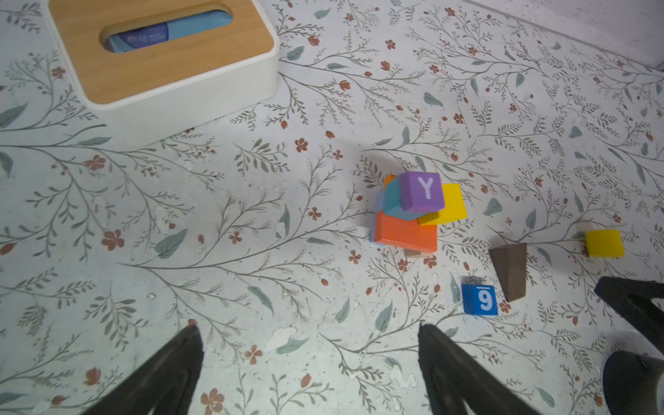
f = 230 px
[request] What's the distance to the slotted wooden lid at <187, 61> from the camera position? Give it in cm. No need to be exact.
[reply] 21 cm.
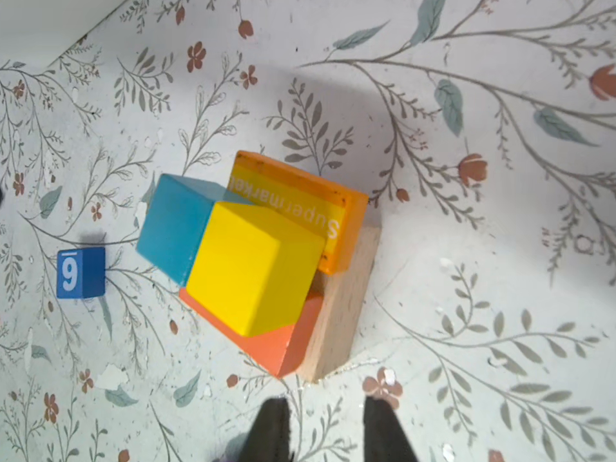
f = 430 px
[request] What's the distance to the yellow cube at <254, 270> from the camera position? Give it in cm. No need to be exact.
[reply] 13 cm.
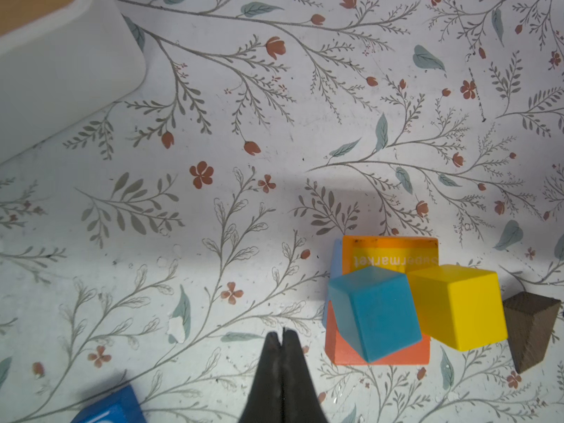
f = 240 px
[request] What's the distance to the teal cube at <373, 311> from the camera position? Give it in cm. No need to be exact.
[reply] 10 cm.
